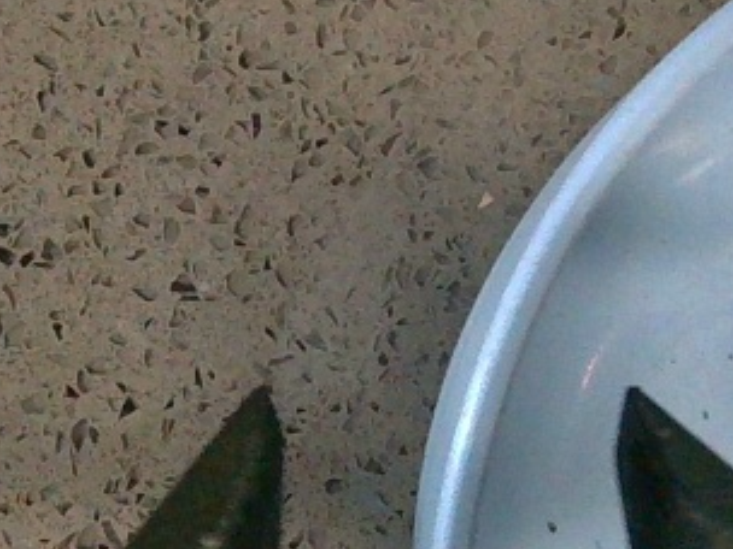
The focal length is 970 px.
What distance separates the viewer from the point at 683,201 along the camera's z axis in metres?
0.123

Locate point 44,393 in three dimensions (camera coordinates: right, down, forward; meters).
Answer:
(-0.041, 0.015, 0.122)

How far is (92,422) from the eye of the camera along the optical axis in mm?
123

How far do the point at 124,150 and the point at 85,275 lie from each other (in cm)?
1.7

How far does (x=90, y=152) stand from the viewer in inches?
4.84

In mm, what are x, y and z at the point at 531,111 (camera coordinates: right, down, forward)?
(23, -23, 136)

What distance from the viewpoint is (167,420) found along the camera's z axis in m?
0.125

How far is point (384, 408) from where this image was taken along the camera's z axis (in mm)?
131

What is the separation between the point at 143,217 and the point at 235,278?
0.014m

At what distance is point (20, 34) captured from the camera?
0.398 feet

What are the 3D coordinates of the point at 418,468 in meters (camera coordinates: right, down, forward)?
(0.007, 0.026, 0.132)

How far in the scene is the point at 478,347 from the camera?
7.8cm

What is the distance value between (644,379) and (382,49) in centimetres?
5.7

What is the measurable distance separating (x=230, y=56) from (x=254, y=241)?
0.99 inches

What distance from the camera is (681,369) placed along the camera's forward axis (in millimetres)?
133

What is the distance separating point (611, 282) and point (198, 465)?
0.211ft

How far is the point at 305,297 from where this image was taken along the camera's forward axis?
0.129 metres

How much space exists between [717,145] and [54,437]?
0.090m
